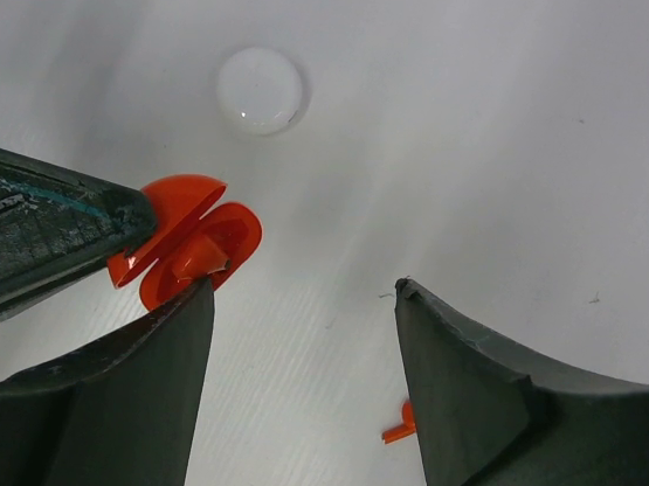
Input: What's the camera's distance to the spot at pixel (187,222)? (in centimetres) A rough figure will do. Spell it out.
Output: fourteen centimetres
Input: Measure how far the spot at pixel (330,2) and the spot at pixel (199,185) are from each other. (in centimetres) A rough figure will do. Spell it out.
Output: nineteen centimetres
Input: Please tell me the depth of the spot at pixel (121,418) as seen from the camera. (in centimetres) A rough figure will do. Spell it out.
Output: seven centimetres
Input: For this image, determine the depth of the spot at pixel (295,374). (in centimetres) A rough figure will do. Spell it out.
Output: twenty-seven centimetres
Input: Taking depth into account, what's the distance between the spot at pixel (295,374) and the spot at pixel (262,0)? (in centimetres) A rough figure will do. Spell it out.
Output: twenty-three centimetres
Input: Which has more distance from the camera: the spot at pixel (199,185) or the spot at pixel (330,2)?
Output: the spot at pixel (330,2)
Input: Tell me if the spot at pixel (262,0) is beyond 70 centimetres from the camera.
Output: no
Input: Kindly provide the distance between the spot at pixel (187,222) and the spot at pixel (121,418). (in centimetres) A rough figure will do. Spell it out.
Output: seven centimetres
